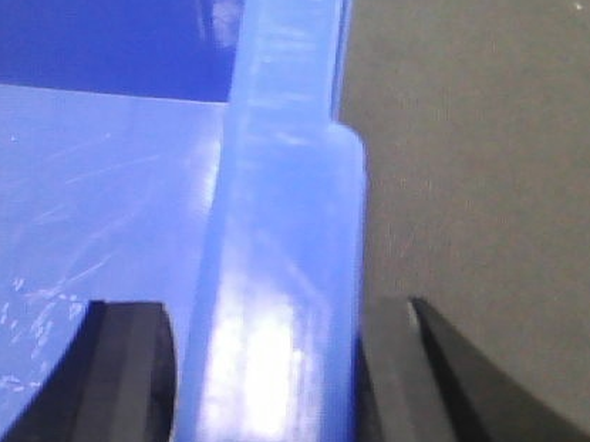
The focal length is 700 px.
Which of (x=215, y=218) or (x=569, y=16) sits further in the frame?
(x=569, y=16)

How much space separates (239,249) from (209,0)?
0.17 meters

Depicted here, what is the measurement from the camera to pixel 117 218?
0.28m

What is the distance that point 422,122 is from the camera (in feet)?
2.22

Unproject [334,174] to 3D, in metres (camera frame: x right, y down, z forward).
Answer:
(0.006, -0.008, 0.115)

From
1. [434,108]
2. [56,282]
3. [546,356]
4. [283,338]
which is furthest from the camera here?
[434,108]

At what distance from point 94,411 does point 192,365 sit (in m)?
0.02

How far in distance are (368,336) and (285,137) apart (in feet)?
0.12

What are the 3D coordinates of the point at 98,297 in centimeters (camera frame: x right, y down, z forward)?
(-7.5, 2.9, 26.9)

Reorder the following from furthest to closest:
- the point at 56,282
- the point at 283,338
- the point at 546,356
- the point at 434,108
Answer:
the point at 434,108 → the point at 546,356 → the point at 56,282 → the point at 283,338

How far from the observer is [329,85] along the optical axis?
122 mm

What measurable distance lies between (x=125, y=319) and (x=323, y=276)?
29mm

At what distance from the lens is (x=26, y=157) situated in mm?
294

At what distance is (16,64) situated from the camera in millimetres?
295

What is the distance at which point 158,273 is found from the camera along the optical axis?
27.7 centimetres

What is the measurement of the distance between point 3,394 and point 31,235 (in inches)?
2.42

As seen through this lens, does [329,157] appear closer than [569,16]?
Yes

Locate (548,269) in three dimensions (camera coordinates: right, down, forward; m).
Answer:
(0.200, 0.037, 0.586)

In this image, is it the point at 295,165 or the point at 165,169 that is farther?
the point at 165,169

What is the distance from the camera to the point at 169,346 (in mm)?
103

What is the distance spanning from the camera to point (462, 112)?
2.241 feet

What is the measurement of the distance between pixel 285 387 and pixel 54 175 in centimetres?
22.2

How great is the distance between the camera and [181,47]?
279 millimetres
